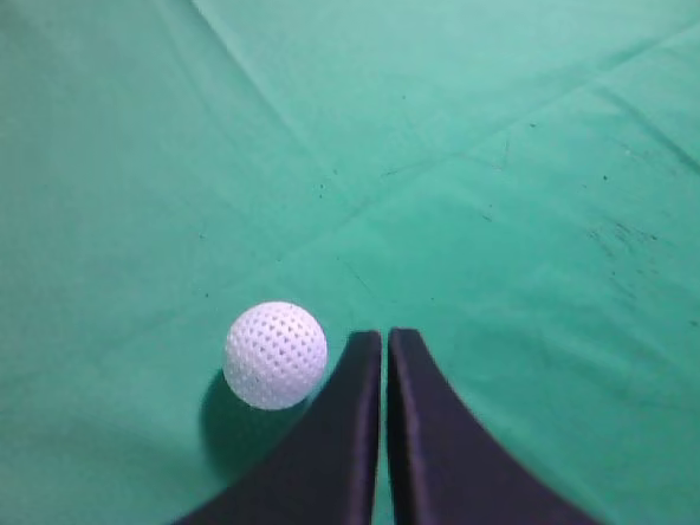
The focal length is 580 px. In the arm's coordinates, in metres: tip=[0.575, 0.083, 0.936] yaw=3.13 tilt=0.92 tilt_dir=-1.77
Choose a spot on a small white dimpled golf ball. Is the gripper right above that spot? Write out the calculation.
Small white dimpled golf ball: pixel (277, 350)
Going straight down, the gripper lands at: (300, 465)
Error right in the picture ≈ -0.016 m
Error up in the picture ≈ 0.033 m
Picture right, in the arm's axes = (cos(yaw), sin(yaw)) = (cos(3.13), sin(3.13)) = (-1.000, 0.012)
Picture up, in the arm's axes = (-sin(yaw), cos(yaw)) = (-0.012, -1.000)
Move = error right * picture right + error up * picture up = -0.016 * (-1.000, 0.012) + 0.033 * (-0.012, -1.000) = (0.016, -0.033) m
Target = tip + move = (0.575, 0.083) + (0.016, -0.033) = (0.591, 0.050) m
Distance to move = sqrt(0.016^2 + (-0.033)^2) = 0.037 m
Lined up (within 0.02 m)? 0.037 >= 0.02, so no
